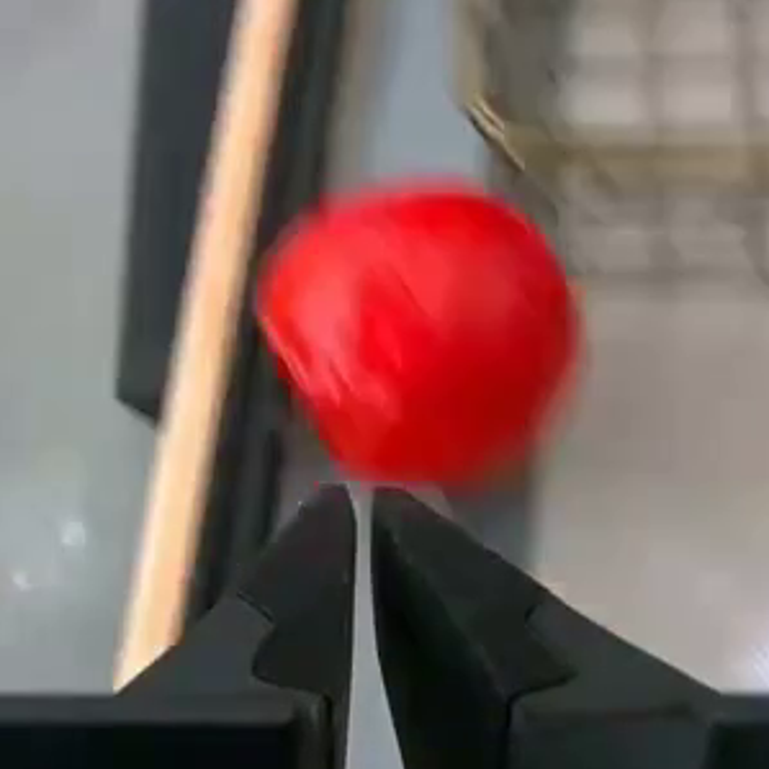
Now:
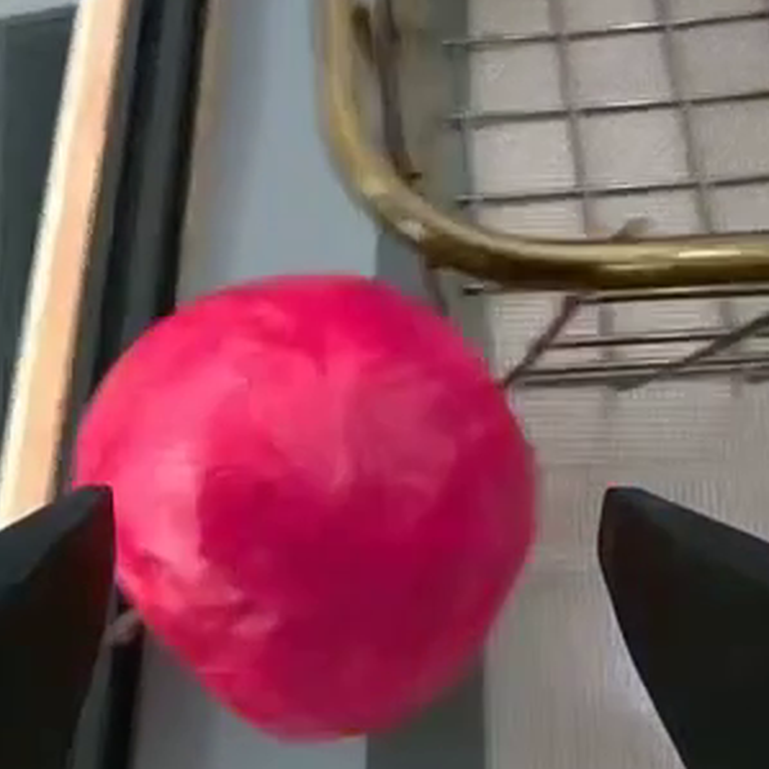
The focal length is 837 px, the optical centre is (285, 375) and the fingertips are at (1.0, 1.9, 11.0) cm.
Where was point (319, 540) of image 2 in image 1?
[427, 353]
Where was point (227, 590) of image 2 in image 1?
[367, 386]
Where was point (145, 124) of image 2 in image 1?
[302, 77]
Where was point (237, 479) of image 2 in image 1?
[381, 323]
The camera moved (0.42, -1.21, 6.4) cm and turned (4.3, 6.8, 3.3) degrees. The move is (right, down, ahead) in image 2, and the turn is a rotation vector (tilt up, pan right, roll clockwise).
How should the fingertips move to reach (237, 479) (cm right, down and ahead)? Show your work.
In image 1: (381, 323)
Lens distortion: small
Without the rotation = (381, 323) rotated by (-4.3, -6.8, -3.3) degrees = (280, 384)
Shift in y = 384 - 479 = -95 px
Pixels from centre = 384 - 375 = 9 px
Depth = (focal length · move down - pixels from centre · move ahead) / shift = (837 · (-1.21) - 9 · 6.4) / (-95) = (-1012.77 - 57.6) / (-95) = -1070.37 / (-95) = 11.3 cm
Right of the camera = (x - centre x) · depth / focal length = (237 - 285) · 11.3 / 837 = -0.6 cm
Down from the camera = (y - centre y) · depth / focal length = (479 - 375) · 11.3 / 837 = 1.4 cm
From the fingertips = (right, down, depth) - fingertips = (-0.6, 1.4, 11.3) - (1.0, 1.9, 11.0) = (-1.6, -0.5, 0.3) cm
Between the fingers? yes
